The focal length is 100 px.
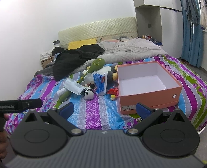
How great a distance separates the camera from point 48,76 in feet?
3.171

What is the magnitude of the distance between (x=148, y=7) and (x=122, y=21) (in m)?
0.706

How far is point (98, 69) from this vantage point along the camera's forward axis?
0.699m

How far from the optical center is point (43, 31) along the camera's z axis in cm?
174.6

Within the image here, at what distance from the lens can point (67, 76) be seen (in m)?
0.918

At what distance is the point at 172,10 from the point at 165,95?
2200mm

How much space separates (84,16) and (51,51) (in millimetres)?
1119

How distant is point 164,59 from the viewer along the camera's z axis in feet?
2.835

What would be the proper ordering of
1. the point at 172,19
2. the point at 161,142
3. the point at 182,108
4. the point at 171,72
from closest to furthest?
the point at 161,142, the point at 182,108, the point at 171,72, the point at 172,19

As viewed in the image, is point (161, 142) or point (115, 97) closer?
point (161, 142)

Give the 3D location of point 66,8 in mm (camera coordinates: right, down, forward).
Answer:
(-892, -1767, 1628)

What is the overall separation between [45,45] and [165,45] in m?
2.790

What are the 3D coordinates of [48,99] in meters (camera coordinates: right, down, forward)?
(-0.424, 0.121, 0.662)

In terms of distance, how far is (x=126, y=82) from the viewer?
2.234 feet

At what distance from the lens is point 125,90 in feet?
2.001

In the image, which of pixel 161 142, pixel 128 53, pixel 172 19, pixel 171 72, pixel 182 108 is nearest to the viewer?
pixel 161 142

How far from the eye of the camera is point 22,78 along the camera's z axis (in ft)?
4.369

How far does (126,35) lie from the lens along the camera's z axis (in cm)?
196.9

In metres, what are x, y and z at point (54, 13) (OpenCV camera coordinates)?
(-1.202, -1.680, 1.645)

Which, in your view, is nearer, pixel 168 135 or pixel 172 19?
pixel 168 135

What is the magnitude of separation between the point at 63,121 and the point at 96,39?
212.5 centimetres

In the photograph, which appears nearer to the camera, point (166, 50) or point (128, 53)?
point (128, 53)

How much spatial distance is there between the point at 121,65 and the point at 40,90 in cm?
76.5
